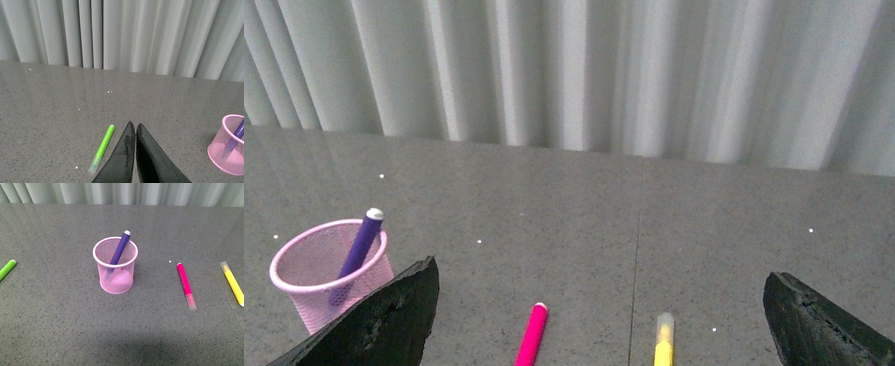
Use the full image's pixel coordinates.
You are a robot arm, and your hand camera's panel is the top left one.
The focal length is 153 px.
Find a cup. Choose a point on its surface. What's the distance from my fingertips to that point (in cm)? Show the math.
Where the fingertips would meet: pixel (135, 125), depth ≈ 10.2 cm
Cup: pixel (228, 150), depth ≈ 30.5 cm
Forward = object depth - fingertip depth = 30.5 - 10.2 = 20.3 cm
Right of the fingertips ≈ 20.8 cm
Down from the fingertips ≈ 9.4 cm
Total distance = √(forward² + right² + down²) = √(20.3² + 20.8² + 9.4²) = 30.5 cm
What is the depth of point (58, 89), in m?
0.565
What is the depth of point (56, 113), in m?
0.453
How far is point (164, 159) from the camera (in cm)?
6.7
